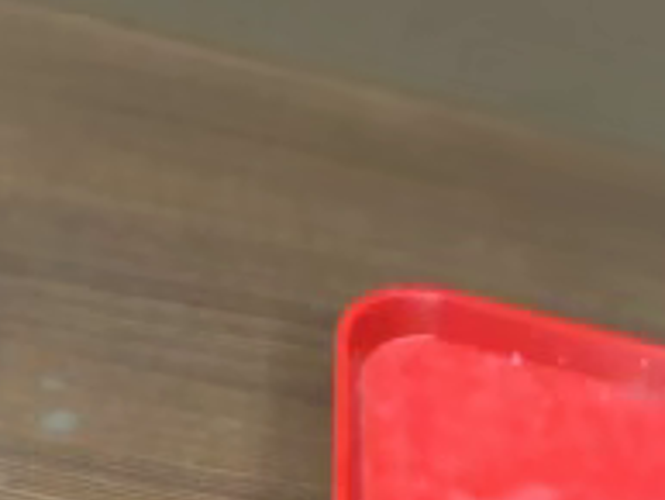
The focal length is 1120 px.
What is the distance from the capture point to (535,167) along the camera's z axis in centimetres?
59.9

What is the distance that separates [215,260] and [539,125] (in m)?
0.268

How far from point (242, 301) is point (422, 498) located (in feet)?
0.349

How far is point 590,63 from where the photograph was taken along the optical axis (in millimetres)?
620

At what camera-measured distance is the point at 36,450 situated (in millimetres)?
334

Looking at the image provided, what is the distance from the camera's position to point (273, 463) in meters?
0.360

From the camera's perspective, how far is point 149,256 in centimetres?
43.4

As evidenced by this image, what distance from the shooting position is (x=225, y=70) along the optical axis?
1.935ft

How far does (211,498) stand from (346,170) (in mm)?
230

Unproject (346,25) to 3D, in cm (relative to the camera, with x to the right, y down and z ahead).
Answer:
(0.7, -12.2, 60.5)

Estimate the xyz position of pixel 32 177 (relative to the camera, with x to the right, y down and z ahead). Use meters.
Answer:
(-0.122, -0.030, 0.453)

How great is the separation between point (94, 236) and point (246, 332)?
0.074m

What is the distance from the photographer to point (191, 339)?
39.8 cm

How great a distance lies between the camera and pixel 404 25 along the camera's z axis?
1.986ft

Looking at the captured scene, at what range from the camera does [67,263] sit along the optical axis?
41.4cm

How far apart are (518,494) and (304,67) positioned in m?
0.311

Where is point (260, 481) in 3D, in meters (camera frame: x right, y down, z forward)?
(-0.023, 0.071, 0.352)
